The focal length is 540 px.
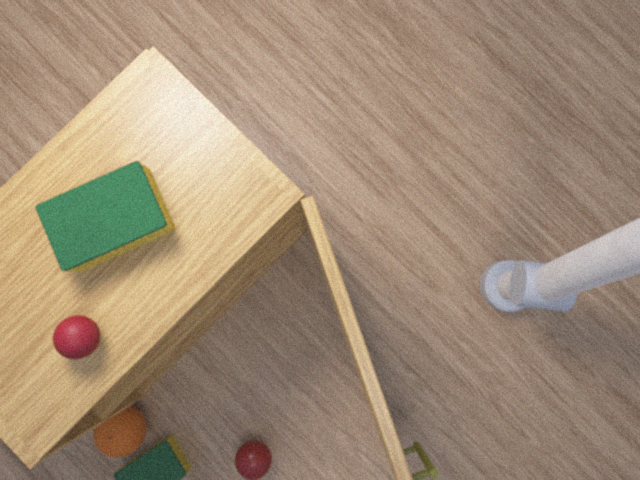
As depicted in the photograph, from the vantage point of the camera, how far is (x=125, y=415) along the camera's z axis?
0.800 m

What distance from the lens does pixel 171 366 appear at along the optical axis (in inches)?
33.61

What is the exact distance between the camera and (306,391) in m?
0.858

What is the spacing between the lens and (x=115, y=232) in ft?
1.699

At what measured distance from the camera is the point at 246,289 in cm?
85.9

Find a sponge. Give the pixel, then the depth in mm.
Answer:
[157, 463], 811 mm

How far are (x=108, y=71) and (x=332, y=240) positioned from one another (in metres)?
0.469

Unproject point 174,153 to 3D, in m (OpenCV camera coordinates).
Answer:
(-0.152, -0.090, 0.563)

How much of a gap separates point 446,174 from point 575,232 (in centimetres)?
22.9

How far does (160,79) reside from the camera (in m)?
0.570

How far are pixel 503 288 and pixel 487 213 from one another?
139 mm

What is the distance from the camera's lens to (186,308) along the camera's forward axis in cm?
54.9

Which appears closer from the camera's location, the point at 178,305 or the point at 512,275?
the point at 178,305

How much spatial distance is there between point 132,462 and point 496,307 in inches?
23.72

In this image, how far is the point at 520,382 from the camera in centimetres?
85.9

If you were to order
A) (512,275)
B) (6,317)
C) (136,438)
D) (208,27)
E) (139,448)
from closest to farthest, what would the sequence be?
(6,317), (512,275), (136,438), (139,448), (208,27)

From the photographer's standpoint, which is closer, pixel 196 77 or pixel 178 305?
pixel 178 305

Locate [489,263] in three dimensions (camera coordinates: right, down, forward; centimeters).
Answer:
(27.5, 3.8, 87.5)
